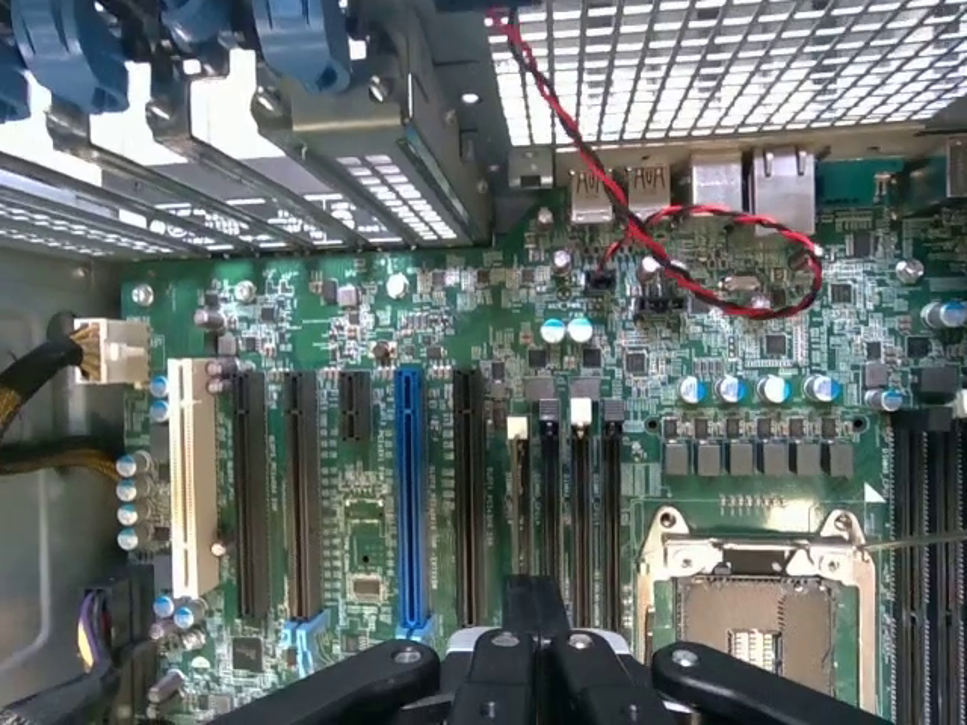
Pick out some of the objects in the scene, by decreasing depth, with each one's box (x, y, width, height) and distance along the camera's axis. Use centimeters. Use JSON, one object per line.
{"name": "black RAM slot", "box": [233, 373, 39, 245], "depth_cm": 21.8}
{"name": "black expansion slot", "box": [284, 372, 38, 247], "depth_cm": 21.2}
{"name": "white power connector", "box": [74, 319, 76, 68], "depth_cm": 21.1}
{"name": "white PCI slot", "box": [168, 359, 51, 239], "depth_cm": 21.0}
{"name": "black expansion slot", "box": [338, 370, 34, 73], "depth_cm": 20.8}
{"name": "blue expansion slot", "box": [394, 367, 35, 263], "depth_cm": 20.8}
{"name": "black RAM slot", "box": [512, 438, 21, 136], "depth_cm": 20.8}
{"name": "green computer motherboard", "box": [124, 160, 843, 562], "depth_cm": 20.7}
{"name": "blue plastic latch", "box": [295, 610, 34, 68], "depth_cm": 20.7}
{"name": "black RAM slot", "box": [571, 427, 23, 200], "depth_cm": 20.4}
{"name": "black RAM slot", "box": [453, 369, 35, 256], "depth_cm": 20.3}
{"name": "black RAM slot", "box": [539, 420, 22, 162], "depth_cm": 19.4}
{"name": "black RAM slot", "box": [601, 421, 22, 212], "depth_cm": 19.4}
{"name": "black expansion slot", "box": [893, 417, 38, 306], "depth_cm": 19.3}
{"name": "black expansion slot", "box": [926, 421, 39, 304], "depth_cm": 18.7}
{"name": "blue plastic latch", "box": [11, 0, 117, 113], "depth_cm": 9.5}
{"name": "blue plastic latch", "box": [252, 0, 99, 94], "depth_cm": 9.1}

